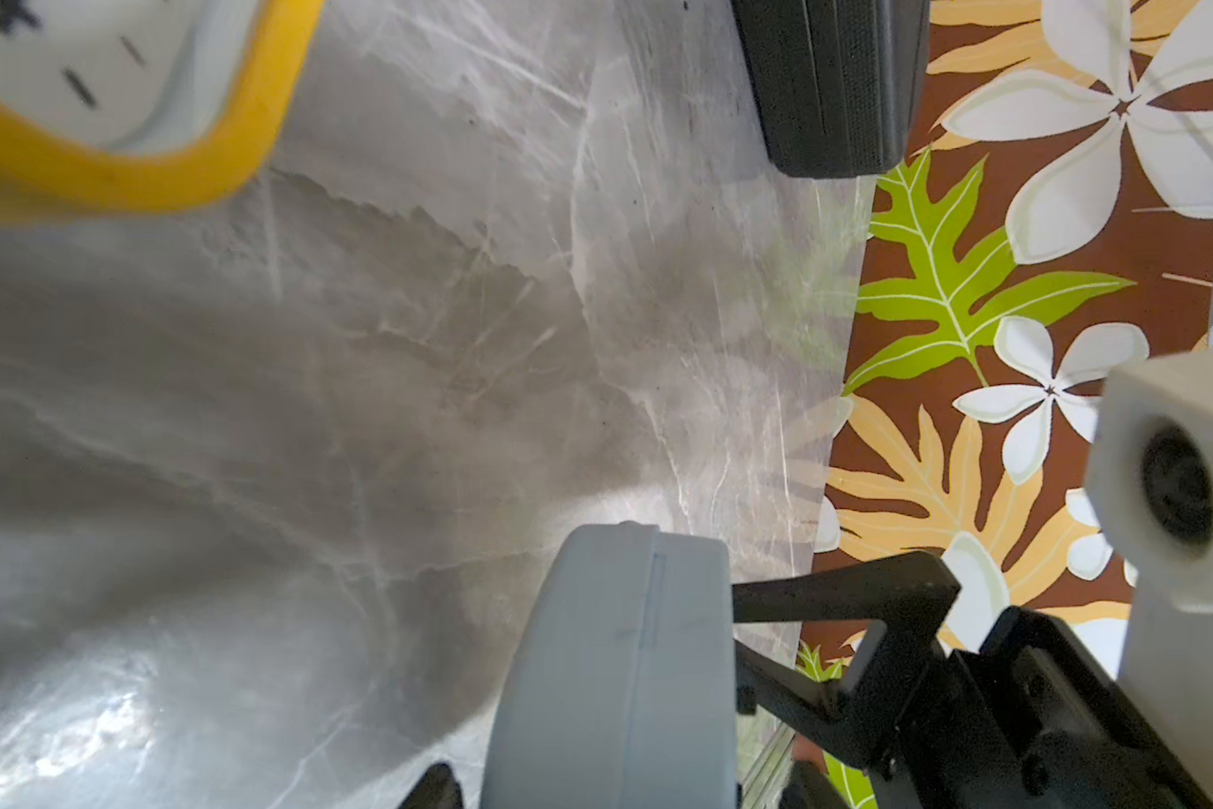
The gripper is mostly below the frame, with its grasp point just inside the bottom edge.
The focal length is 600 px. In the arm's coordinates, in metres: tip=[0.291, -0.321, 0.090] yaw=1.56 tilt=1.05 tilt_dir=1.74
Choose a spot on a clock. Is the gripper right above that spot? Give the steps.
Clock: pixel (1, 79)
Where the gripper would land: (320, 653)
Error right in the picture ~ -0.038 m
Error up in the picture ~ 0.093 m
Picture right, in the arm's axes = (cos(yaw), sin(yaw)) = (cos(1.56), sin(1.56)) = (0.011, 1.000)
Picture up, in the arm's axes = (-sin(yaw), cos(yaw)) = (-1.000, 0.011)
Move = error right * picture right + error up * picture up = -0.038 * (0.011, 1.000) + 0.093 * (-1.000, 0.011) = (-0.093, -0.037) m
Target = tip + move = (0.291, -0.321) + (-0.093, -0.037) = (0.198, -0.358) m
Distance to move = sqrt((-0.093)**2 + (-0.037)**2) = 0.100 m
Lined up (within 0.02 m)? 0.100 >= 0.02, so no
